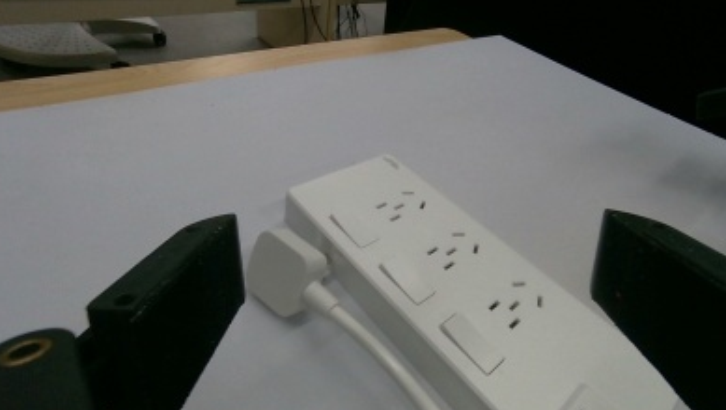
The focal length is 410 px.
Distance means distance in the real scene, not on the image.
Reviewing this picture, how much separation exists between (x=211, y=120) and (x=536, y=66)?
0.45m

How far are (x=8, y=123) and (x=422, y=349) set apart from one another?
325mm

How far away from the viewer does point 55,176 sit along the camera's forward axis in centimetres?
25.9

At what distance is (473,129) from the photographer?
0.39 metres

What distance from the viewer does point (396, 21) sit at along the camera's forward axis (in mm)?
1407

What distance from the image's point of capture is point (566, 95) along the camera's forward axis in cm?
48.9

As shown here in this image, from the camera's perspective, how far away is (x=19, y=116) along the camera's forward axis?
301mm

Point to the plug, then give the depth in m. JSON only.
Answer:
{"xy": [284, 267], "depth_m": 0.196}

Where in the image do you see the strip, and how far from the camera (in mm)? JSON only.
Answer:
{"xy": [465, 299], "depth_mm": 200}

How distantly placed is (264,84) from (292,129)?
0.08 m

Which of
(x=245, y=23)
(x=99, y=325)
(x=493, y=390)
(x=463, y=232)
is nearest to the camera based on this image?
(x=99, y=325)

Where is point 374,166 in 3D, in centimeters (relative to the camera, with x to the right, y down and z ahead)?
(0.8, -2.6, 27.4)

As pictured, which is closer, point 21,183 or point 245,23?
point 21,183

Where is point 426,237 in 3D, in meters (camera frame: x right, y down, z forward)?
(0.036, 0.019, 0.229)

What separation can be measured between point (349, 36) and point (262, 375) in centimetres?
164.9

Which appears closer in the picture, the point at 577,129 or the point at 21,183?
the point at 21,183

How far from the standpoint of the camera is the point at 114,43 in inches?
63.88

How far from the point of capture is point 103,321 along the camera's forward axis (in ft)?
0.20

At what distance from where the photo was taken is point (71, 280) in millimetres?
204
